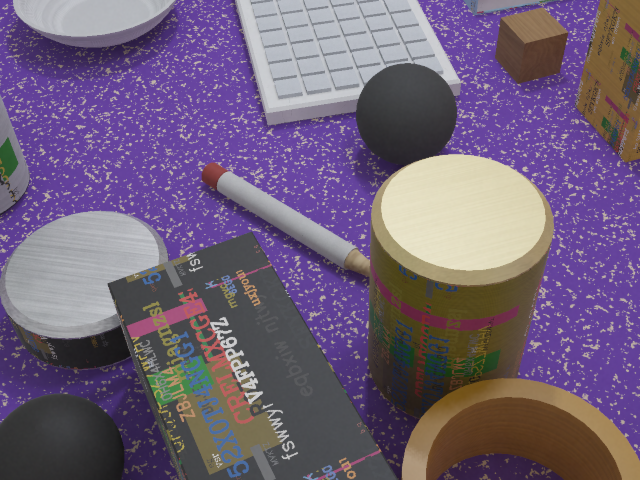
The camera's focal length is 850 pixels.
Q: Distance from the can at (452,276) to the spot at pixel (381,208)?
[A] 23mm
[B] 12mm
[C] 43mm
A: [C]
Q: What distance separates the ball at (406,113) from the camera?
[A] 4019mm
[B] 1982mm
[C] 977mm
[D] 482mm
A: [D]
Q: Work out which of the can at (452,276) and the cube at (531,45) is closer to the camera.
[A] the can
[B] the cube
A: [A]
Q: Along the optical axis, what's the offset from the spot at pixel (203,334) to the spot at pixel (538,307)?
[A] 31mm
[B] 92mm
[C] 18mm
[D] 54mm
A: [B]
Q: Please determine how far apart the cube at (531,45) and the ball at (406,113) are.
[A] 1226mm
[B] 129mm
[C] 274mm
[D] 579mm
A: [B]
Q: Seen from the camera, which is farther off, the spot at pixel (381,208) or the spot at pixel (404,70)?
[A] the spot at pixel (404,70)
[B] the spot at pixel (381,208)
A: [A]
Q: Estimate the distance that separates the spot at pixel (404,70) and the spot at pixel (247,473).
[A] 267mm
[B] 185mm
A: [A]
